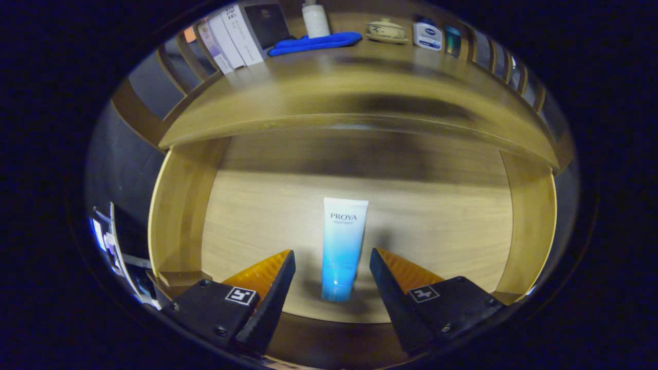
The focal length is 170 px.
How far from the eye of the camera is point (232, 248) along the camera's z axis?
0.573 feet

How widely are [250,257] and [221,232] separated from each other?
0.202 feet

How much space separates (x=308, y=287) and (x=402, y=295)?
5.12 inches

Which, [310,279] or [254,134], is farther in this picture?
[254,134]

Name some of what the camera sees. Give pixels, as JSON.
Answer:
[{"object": "open drawer", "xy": [180, 205]}]

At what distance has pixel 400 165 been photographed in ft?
0.600

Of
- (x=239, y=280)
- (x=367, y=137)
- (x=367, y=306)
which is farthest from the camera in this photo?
(x=367, y=137)

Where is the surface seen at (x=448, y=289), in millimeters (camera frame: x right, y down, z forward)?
(62, 63, 54)

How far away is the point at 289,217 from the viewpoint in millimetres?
184

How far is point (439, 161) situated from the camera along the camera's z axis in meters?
0.177

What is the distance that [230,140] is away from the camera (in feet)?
0.781

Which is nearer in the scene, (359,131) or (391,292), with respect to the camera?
(391,292)

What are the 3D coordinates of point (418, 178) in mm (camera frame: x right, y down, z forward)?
(98, -12, 174)

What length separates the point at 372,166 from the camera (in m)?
0.187

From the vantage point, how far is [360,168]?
18.9cm

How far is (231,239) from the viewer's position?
0.180 m

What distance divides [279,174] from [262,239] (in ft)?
0.313

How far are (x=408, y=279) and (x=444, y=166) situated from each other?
162mm
